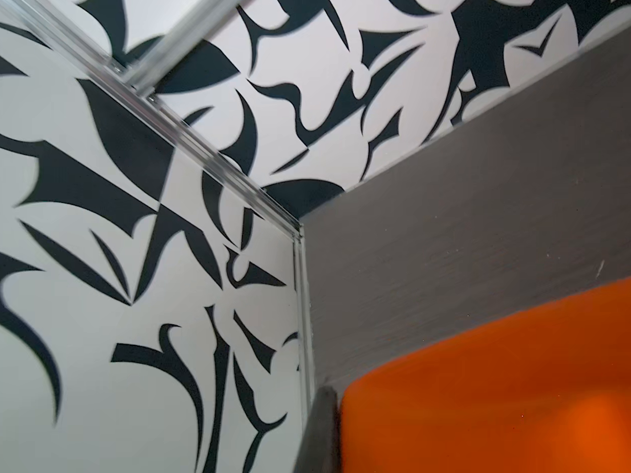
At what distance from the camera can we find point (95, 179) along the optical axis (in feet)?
1.52

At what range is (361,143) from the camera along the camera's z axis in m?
0.68

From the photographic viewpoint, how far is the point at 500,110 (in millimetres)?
581

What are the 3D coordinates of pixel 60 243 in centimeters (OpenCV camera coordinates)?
(-28.2, 0.5, 39.8)

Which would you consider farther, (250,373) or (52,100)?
(250,373)

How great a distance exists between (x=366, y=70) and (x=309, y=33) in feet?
0.38

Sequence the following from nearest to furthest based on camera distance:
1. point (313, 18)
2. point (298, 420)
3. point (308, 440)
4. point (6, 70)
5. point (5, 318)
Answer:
point (308, 440), point (5, 318), point (6, 70), point (313, 18), point (298, 420)

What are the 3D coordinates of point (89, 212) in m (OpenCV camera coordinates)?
(-0.279, -0.029, 0.440)

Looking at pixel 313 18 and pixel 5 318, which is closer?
pixel 5 318

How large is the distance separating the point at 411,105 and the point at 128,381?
595mm

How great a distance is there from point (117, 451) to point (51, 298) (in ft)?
0.52

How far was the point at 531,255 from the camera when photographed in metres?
0.45

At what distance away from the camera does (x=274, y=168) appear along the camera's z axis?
27.96 inches

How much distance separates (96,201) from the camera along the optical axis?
453mm

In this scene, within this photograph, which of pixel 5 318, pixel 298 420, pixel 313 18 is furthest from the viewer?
pixel 298 420

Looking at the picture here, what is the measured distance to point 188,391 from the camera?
45.9cm

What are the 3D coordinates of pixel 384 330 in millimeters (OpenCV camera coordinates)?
(110, 135, 530)

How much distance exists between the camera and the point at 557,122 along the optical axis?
504 mm

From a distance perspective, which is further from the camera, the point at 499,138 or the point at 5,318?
the point at 499,138

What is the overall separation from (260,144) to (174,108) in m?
0.16

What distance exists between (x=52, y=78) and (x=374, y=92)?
0.48 metres

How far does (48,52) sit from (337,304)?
55.5cm

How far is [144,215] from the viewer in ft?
1.67
